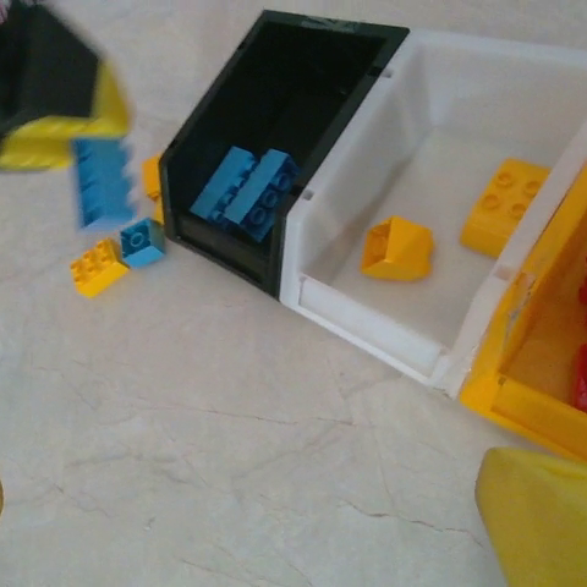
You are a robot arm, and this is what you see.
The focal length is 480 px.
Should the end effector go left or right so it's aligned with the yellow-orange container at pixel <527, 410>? right
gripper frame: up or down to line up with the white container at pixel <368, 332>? down
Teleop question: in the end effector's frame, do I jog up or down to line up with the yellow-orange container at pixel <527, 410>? down
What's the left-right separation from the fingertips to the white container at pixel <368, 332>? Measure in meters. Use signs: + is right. 0.078
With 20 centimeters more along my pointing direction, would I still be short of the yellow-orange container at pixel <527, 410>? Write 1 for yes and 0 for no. 0
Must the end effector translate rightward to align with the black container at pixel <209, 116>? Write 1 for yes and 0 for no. 0
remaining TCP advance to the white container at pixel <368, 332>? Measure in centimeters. 17.0
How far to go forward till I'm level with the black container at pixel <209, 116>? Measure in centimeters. 30.3
